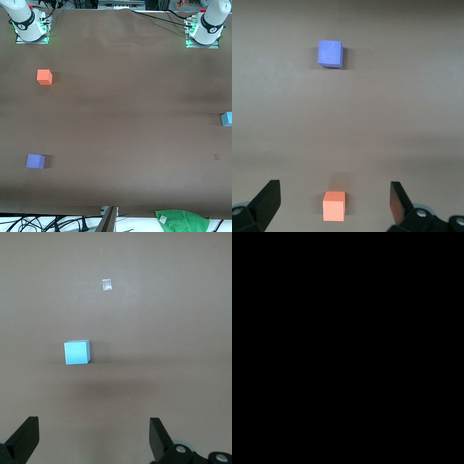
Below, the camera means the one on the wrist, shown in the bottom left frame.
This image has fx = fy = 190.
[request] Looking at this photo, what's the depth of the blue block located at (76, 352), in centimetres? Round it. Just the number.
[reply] 51
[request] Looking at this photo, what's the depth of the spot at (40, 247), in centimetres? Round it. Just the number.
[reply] 52
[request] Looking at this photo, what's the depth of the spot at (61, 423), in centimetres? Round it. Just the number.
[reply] 62
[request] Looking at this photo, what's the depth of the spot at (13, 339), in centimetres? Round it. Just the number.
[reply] 57
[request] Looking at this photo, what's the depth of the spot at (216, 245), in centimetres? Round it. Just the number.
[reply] 52
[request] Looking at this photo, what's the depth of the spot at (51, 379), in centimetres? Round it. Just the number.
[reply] 59
